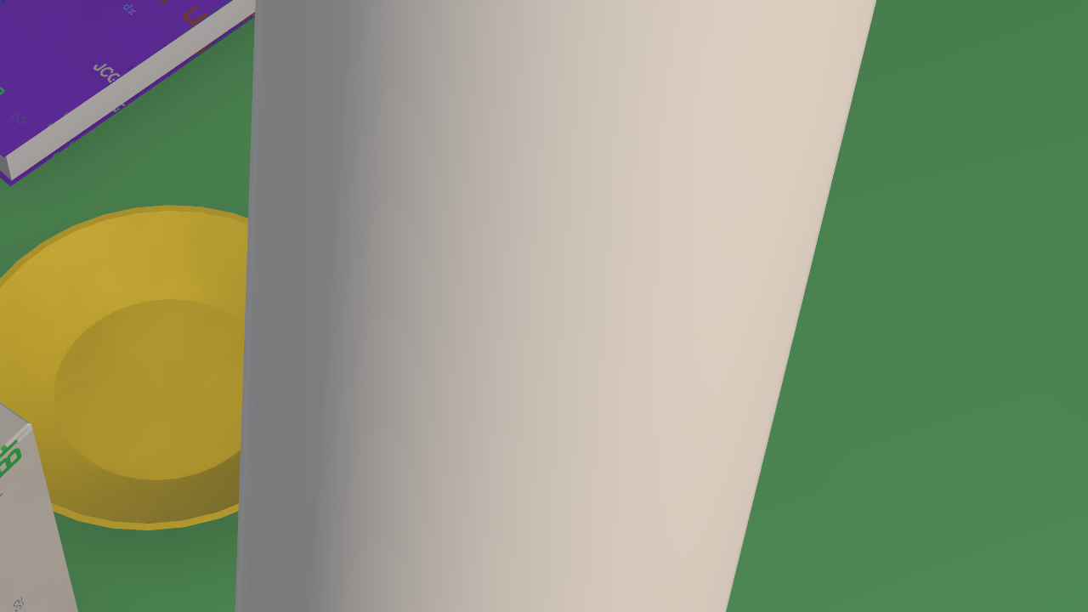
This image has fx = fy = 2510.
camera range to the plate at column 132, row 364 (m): 1.017
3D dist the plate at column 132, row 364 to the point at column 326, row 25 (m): 0.718
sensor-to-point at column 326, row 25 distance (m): 0.314
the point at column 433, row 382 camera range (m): 0.341
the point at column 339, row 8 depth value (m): 0.310
